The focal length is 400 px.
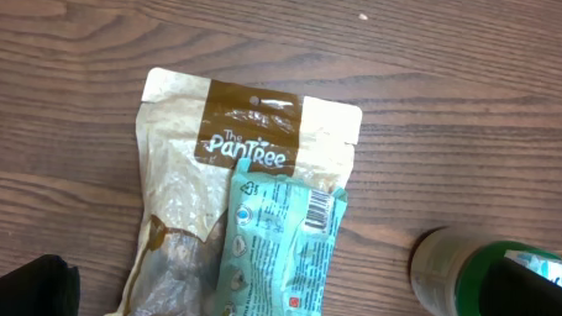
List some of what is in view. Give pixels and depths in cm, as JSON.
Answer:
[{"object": "brown pouch", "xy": [239, 143], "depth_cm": 27.2}, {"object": "teal packet", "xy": [277, 266], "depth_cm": 24.1}]

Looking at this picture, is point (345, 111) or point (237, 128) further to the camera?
point (345, 111)

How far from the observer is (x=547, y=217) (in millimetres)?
325

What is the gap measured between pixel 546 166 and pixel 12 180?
400 mm

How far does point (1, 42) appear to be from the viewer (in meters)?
0.267

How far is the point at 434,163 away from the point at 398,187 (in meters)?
0.034

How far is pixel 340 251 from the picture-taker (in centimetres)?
30.0

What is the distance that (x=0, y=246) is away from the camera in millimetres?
265

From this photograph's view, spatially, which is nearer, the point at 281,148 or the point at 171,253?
the point at 171,253

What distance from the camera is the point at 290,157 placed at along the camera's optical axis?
0.927 ft

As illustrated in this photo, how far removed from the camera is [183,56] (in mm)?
286

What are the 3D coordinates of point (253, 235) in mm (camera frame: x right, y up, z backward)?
(-17, -46, -242)

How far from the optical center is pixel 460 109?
31.6 cm

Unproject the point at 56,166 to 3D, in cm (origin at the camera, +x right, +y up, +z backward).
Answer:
(-15.6, -0.6, -27.1)

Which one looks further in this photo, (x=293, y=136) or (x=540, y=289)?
(x=293, y=136)

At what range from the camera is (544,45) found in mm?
329

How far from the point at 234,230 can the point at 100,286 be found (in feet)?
0.356

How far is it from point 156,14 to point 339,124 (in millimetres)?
156
